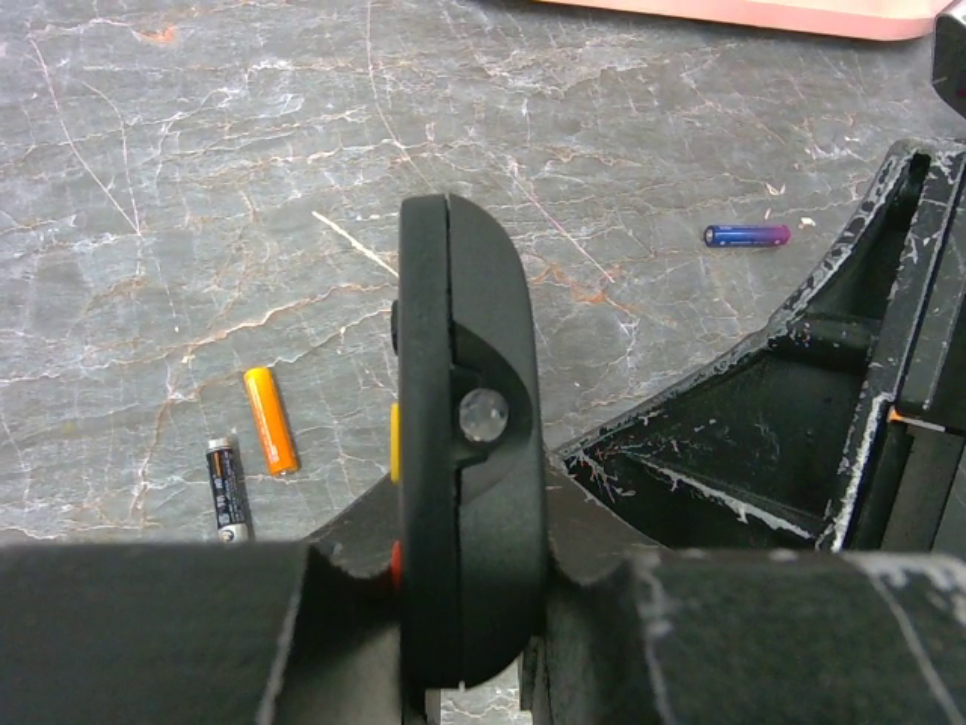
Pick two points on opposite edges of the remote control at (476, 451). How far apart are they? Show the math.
Real size ≈ 1.8 cm
Edges: (402, 454), (541, 450)
Apparent size = √((541 - 402)² + (454 - 450)²) = 139 px
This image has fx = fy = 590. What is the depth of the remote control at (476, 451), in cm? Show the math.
Distance = focal length × real size / apparent size = 590 × 1.8 / 139 = 7.6 cm
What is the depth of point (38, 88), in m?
0.278
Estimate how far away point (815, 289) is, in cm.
11.4
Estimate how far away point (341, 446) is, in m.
0.234
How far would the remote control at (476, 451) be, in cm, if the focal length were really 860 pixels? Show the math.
Distance = focal length × real size / apparent size = 860 × 1.8 / 139 = 11.1 cm
